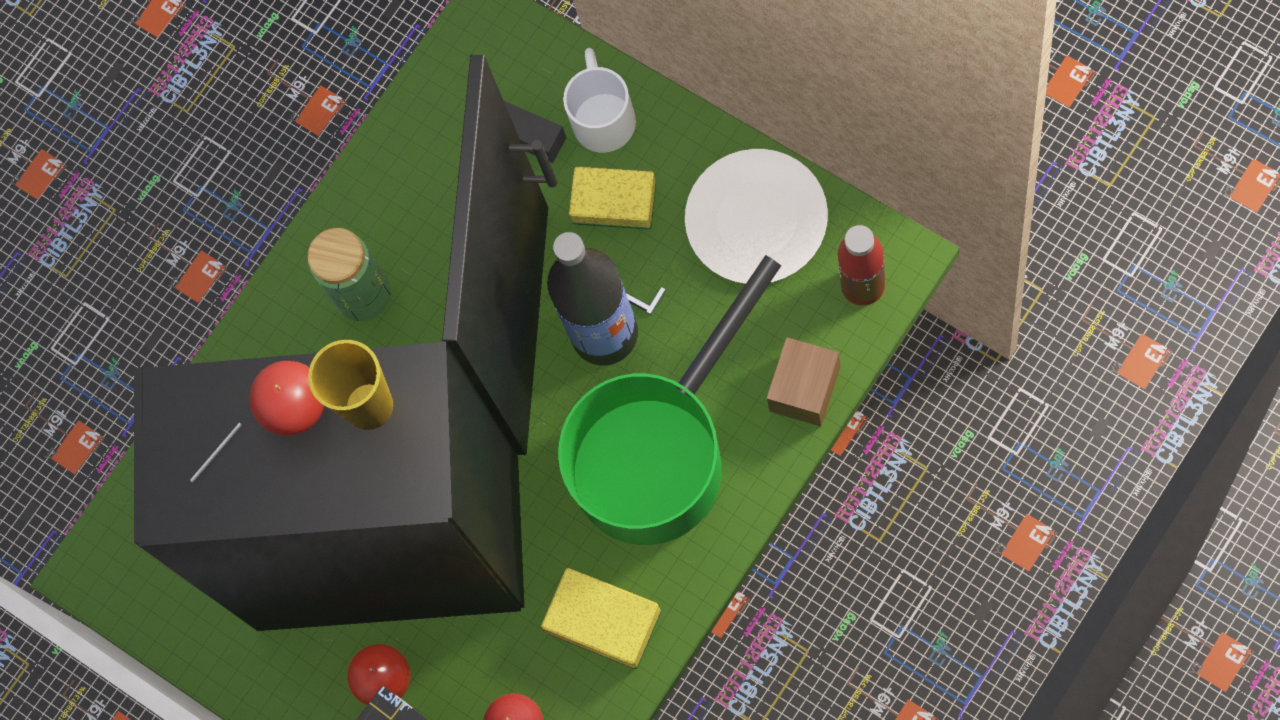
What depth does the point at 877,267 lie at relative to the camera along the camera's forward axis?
274.3cm

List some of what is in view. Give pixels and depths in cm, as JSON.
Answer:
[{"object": "sponge", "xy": [612, 198], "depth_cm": 288.0}, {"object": "bottle", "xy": [861, 266], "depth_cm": 273.2}]

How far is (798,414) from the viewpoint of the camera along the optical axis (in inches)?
110.01

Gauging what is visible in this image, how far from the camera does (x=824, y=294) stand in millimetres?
2856

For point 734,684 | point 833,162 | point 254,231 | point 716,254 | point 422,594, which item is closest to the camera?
point 422,594

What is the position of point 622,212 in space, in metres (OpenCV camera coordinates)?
(-0.020, -0.165, 2.874)

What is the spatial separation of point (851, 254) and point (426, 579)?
1.852 feet

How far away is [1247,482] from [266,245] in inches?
57.68

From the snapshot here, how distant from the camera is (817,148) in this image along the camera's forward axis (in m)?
3.326

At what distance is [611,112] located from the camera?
2.940 metres

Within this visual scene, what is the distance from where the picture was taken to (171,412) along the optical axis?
242.7 centimetres

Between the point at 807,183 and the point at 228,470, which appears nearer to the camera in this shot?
the point at 228,470

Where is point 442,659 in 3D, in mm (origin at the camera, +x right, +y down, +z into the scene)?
(-214, 325, 2787)

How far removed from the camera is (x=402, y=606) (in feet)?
8.961

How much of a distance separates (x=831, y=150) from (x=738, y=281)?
497 mm

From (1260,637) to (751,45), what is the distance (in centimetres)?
111.4

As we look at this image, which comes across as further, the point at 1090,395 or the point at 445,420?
the point at 1090,395

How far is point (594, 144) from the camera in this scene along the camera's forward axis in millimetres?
2910
